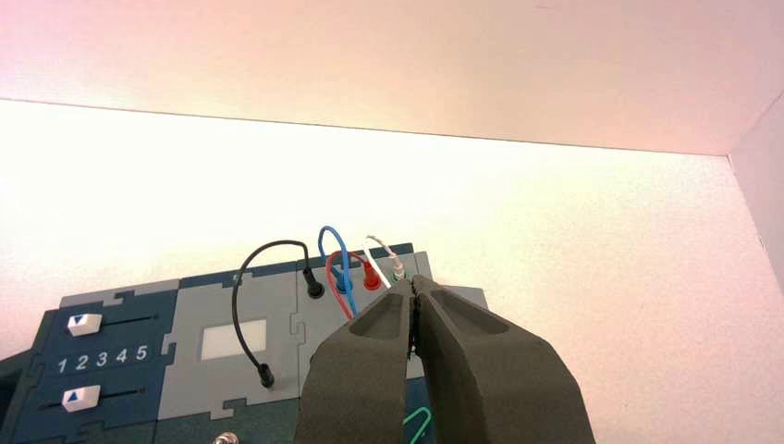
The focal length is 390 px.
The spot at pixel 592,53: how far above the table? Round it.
12 centimetres
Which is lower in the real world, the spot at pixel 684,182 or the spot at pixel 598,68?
the spot at pixel 684,182
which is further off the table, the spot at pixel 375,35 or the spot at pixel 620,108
the spot at pixel 375,35
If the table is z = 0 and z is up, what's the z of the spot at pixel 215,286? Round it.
9 centimetres
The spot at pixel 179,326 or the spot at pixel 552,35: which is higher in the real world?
the spot at pixel 552,35
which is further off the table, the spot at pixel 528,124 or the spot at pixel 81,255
the spot at pixel 528,124
